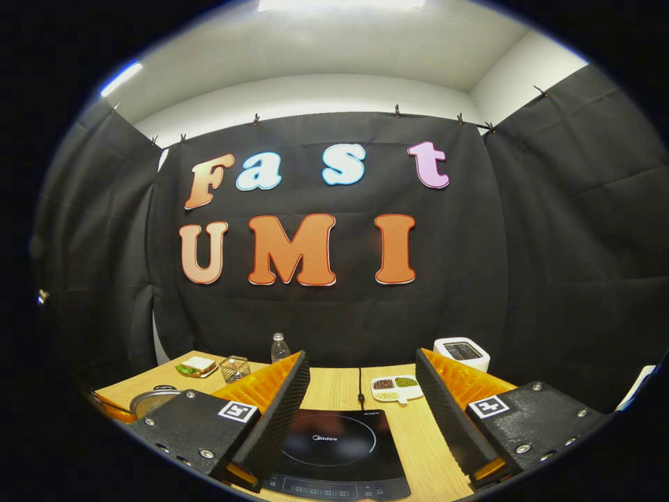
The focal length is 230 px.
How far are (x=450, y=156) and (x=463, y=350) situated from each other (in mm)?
927

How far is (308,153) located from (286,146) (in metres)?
0.13

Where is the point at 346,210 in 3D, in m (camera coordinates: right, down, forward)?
(0.046, -0.181, 0.860)

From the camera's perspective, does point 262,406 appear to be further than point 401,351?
No

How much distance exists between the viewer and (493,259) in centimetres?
78.2

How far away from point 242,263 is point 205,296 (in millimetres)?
264

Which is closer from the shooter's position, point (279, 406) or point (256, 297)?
point (279, 406)

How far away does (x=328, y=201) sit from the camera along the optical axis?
0.87 m

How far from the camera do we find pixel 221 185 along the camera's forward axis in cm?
91.8

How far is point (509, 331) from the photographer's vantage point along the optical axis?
69.2cm

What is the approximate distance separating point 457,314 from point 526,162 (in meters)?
0.84

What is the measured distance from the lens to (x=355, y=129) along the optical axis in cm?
91.0

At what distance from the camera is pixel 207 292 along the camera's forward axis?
2.855 ft

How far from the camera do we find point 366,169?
87.6 centimetres

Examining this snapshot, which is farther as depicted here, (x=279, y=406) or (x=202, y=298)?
(x=202, y=298)

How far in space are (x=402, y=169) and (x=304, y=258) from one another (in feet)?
1.93

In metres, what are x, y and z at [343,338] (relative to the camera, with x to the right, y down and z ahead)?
(0.027, 0.384, 0.807)

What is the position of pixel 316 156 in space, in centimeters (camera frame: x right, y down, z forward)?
(-8.7, -46.9, 90.1)

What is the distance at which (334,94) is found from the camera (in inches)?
41.39

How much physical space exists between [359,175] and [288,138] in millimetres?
420

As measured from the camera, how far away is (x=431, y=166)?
0.85 m
